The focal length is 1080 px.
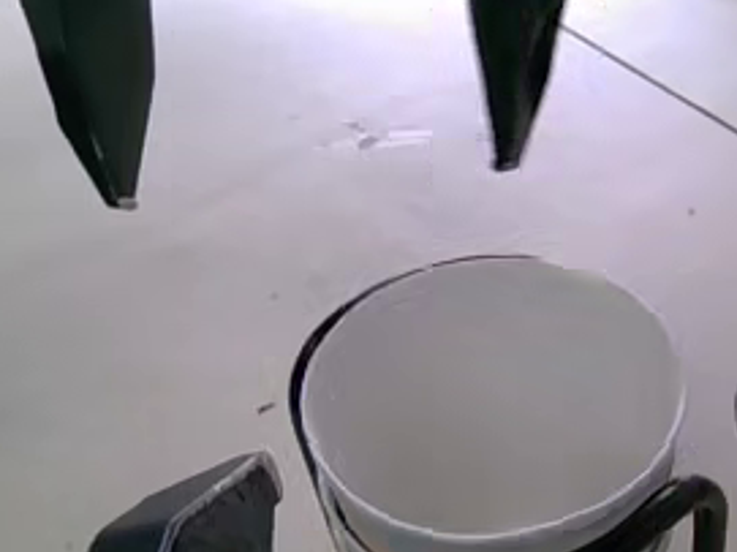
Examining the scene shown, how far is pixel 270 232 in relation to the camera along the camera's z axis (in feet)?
1.490

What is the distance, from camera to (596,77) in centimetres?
51.1

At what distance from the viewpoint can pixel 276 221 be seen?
0.461 meters

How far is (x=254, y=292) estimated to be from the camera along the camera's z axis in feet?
1.400

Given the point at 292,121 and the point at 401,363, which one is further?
the point at 292,121

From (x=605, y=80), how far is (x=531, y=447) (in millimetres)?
344

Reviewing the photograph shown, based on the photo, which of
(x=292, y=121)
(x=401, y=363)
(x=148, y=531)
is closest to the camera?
(x=148, y=531)

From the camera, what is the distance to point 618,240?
0.421m

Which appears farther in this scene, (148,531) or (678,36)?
(678,36)

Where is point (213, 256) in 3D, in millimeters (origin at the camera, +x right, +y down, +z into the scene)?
(-63, -7, 448)

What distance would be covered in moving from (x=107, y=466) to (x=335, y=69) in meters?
0.261

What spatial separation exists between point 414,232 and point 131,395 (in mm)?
132

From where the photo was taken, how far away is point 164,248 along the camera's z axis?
456 mm

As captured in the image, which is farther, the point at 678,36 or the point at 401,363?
the point at 678,36

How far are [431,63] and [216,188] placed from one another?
132 millimetres

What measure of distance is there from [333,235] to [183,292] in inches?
2.58

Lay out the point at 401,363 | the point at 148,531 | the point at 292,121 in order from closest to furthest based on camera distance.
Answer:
the point at 148,531, the point at 401,363, the point at 292,121

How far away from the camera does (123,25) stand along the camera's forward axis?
0.199 meters

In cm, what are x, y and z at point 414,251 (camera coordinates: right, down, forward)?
(1.9, -0.9, 43.2)

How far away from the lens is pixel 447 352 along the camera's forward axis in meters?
0.209

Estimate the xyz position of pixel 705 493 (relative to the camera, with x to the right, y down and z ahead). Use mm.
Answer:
(60, 38, 183)

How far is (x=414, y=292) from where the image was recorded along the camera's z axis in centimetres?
21.3
